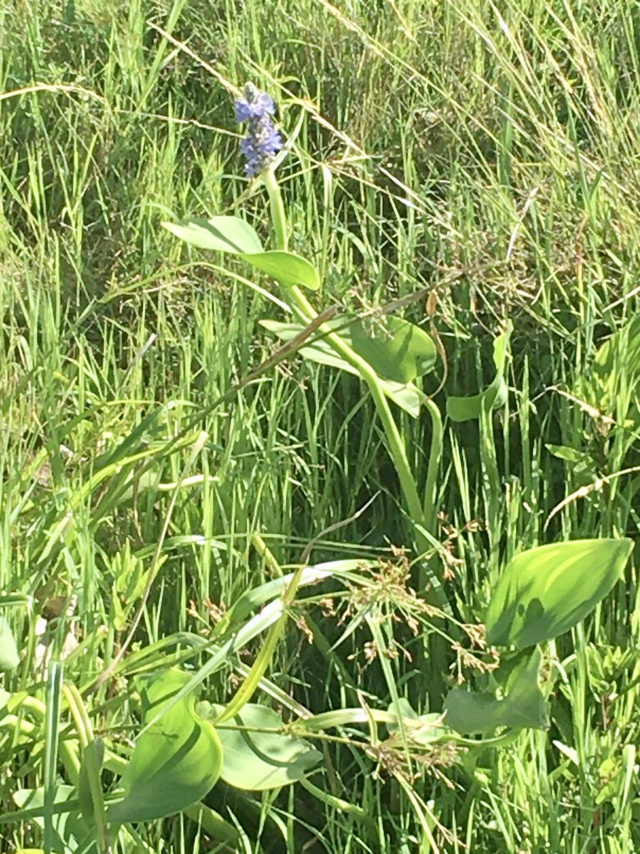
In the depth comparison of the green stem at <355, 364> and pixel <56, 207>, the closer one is the green stem at <355, 364>.
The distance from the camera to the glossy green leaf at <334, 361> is 5 ft.
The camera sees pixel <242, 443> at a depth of 6 ft.
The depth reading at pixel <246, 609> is 5 ft.
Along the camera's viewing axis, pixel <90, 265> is 7 ft out.
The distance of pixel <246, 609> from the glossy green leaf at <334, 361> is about 1 ft.
